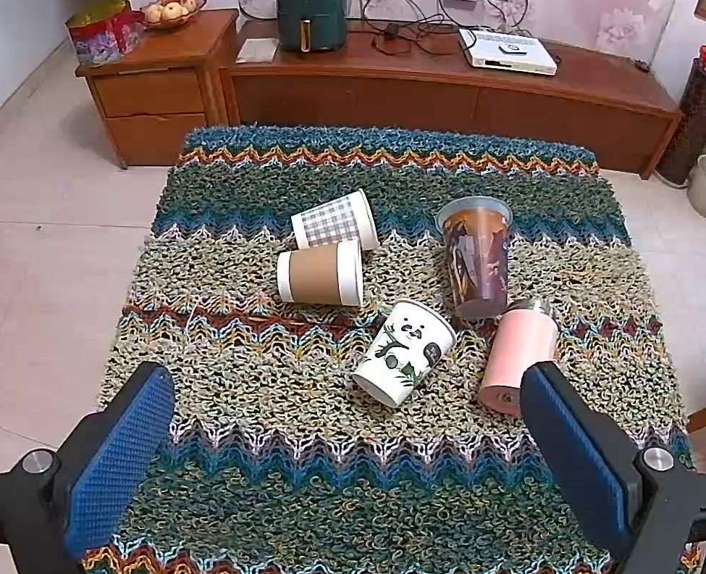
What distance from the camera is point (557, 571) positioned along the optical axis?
324 millimetres

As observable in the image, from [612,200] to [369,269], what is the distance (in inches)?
15.33

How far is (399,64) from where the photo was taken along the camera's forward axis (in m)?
1.292

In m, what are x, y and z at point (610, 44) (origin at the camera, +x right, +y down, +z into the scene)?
(1.108, -0.989, 1.446)

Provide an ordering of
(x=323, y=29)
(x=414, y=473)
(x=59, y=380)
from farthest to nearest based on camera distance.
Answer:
(x=323, y=29), (x=59, y=380), (x=414, y=473)

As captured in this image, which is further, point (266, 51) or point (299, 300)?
point (266, 51)

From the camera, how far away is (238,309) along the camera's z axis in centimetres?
46.9

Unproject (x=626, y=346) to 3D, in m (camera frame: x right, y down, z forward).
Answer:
(0.320, 0.077, 0.449)

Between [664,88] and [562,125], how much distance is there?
622 millimetres

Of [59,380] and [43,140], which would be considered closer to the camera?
[59,380]

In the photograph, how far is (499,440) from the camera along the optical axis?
15.70 inches

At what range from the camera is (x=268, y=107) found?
1405mm

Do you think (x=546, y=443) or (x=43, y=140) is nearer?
(x=546, y=443)

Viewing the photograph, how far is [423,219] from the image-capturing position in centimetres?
54.4

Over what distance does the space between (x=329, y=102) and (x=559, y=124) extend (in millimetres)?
821

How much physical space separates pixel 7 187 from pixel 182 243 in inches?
64.61

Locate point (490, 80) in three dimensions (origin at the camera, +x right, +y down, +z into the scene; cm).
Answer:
(44.9, -65.3, 127.4)

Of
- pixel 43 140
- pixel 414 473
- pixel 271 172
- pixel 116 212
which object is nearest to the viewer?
pixel 414 473

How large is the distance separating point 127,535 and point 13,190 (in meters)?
1.777

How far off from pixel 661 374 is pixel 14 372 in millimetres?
1535

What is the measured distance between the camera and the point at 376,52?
1330 mm

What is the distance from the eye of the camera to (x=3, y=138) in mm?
1657

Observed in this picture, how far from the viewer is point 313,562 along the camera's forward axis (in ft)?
1.106
